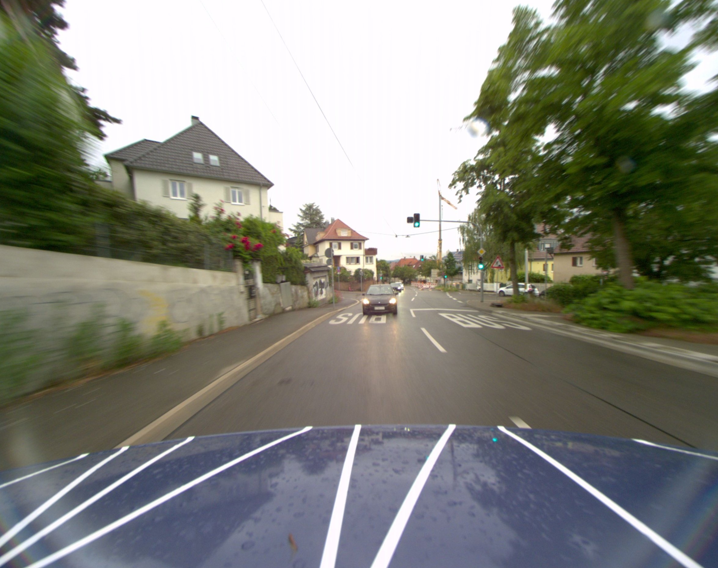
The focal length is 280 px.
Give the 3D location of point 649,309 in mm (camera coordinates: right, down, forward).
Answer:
(7396, 656, 7106)

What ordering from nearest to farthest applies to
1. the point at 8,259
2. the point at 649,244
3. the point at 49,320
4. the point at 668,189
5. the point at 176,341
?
the point at 8,259 < the point at 49,320 < the point at 176,341 < the point at 668,189 < the point at 649,244

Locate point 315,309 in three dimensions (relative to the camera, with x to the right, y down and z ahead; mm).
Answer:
(-2619, 1572, 16845)

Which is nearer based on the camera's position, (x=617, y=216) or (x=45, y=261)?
(x=45, y=261)

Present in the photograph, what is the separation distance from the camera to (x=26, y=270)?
3851 millimetres

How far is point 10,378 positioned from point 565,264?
40.1m

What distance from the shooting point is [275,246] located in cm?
1338

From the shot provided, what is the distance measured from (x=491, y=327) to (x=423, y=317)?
307cm

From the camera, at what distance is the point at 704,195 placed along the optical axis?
7.32 m

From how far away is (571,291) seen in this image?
55.5ft

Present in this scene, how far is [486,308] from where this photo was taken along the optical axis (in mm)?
15198

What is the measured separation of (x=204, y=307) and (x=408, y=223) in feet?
49.4

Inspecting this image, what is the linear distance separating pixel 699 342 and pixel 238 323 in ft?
40.5

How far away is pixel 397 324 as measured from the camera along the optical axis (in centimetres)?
1052

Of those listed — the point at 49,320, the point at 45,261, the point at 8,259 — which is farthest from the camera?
the point at 45,261

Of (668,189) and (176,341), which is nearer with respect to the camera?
(176,341)

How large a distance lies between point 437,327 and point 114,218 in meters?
9.02

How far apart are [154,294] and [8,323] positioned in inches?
103

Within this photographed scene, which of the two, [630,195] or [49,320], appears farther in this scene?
[630,195]

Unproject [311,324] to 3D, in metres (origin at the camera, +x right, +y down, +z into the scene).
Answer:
(-1.79, 1.53, 10.45)

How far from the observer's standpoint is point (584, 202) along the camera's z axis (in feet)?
28.4

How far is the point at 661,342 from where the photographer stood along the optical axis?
22.2 feet

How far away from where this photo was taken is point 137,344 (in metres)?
5.35
